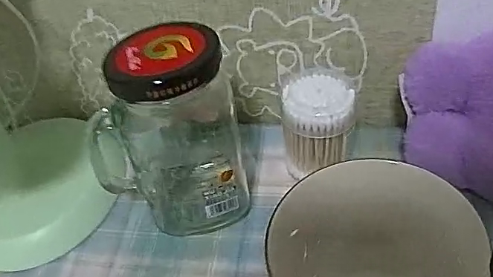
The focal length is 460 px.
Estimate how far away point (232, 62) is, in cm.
38.3
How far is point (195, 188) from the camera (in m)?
0.298
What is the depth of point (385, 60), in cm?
36.1
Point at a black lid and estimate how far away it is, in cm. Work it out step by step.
Pixel: (159, 62)
Edge pixels: (107, 81), (219, 40)
Apparent size = sqrt((219 - 107)^2 + (81 - 40)^2) = 119 px
True size: about 6.9 cm
Distance from the camera = focal length * true size / apparent size = 460 * 6.9 / 119 = 26.7 cm
